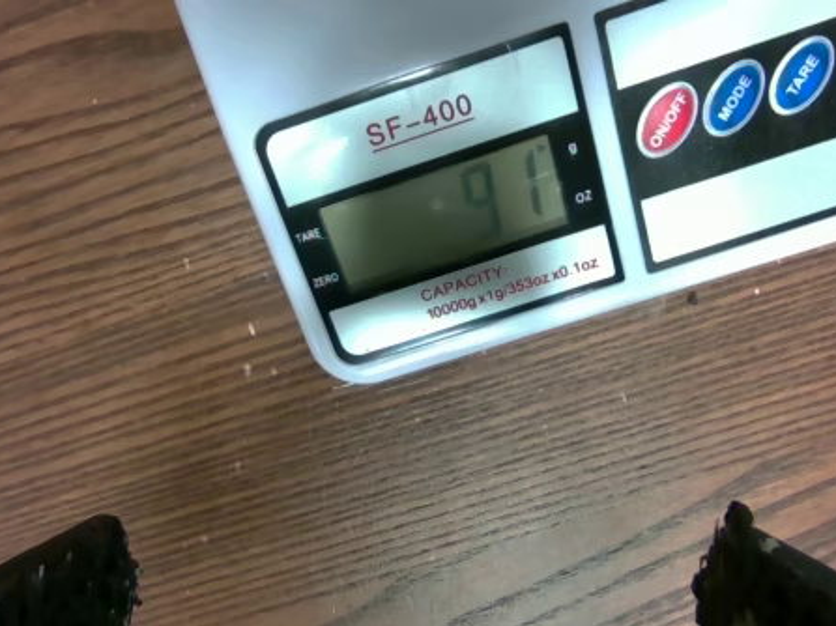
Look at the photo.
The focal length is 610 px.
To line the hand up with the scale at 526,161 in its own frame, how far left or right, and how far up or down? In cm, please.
right 2.1 cm, up 4.9 cm
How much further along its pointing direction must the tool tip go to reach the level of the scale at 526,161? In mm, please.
around 63 mm
